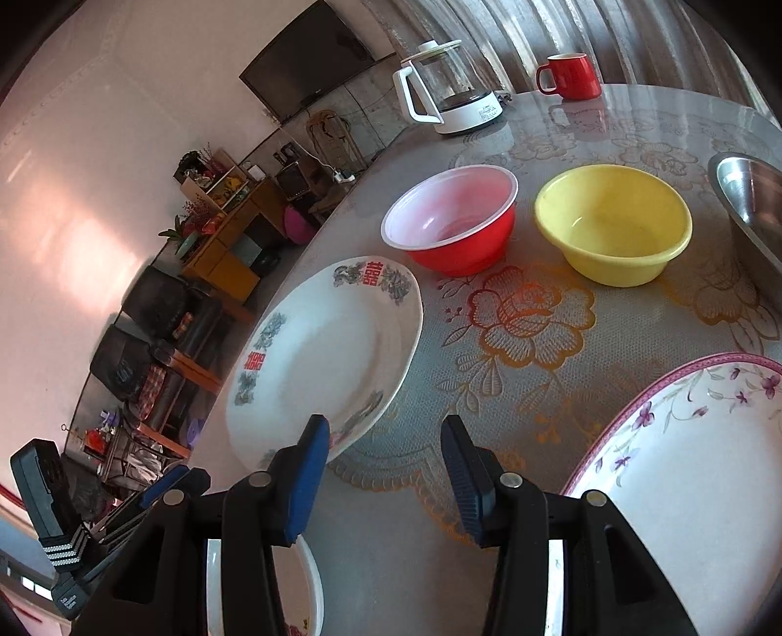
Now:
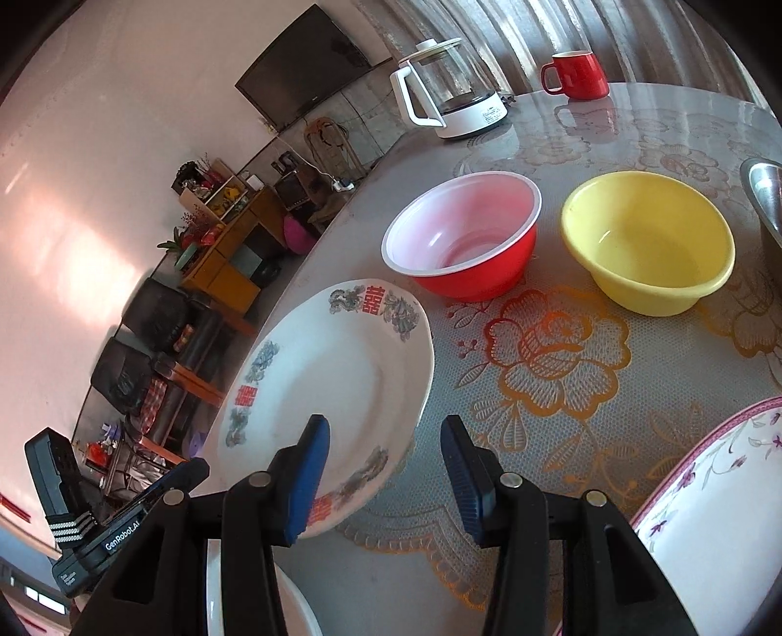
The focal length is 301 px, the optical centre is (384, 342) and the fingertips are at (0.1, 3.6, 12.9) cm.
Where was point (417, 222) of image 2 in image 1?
[413, 207]
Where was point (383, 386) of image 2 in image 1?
[380, 344]
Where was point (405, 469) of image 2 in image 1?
[398, 415]
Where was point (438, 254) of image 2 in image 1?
[430, 235]
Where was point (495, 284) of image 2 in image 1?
[478, 258]
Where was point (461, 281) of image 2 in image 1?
[449, 254]
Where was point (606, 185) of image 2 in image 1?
[580, 176]
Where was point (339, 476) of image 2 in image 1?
[341, 419]
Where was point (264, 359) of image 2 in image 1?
[272, 328]
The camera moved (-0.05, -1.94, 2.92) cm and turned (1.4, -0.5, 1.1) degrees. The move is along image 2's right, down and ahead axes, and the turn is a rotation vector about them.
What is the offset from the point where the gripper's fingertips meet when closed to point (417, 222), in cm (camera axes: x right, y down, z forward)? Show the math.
In image 1: (413, 207)
Lens distortion: small
With the camera's turn undone = (413, 207) rotated by (-1.4, 0.5, -1.1) degrees = (413, 215)
Parallax in y = 215 − 222 = -7 px, too small to triangulate
Depth by eye ≈ 22.6 cm
Right of the camera ≈ 2.6 cm
Down from the camera ≈ -9.6 cm
From the fingertips = (right, down, depth) − fingertips = (2.6, -9.6, 22.6) − (0.1, 3.6, 12.9) = (2.5, -13.2, 9.7) cm
If I closed now, would that point be between the fingertips? no
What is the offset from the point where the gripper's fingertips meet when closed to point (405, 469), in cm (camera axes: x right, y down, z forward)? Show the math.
In image 1: (398, 415)
Lens distortion: too large to triangulate
Depth by eye ≈ 15.5 cm
Right of the camera ≈ 1.2 cm
Down from the camera ≈ 7.0 cm
From the fingertips = (right, down, depth) − fingertips = (1.2, 7.0, 15.5) − (0.1, 3.6, 12.9) = (1.1, 3.4, 2.6) cm
If I closed now, would that point be between the fingertips? no
